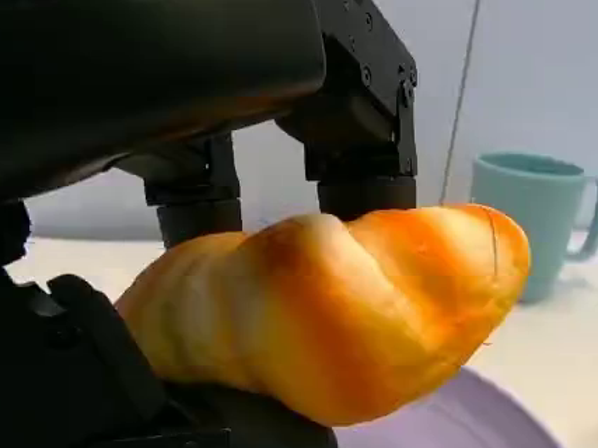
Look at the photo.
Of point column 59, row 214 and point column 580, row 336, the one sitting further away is point column 59, row 214.
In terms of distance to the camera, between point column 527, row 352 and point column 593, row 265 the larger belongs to point column 593, row 265.
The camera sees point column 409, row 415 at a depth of 9.8 inches.
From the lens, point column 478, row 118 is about 18.6 inches away.
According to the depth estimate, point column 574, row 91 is 18.5 inches from the camera.
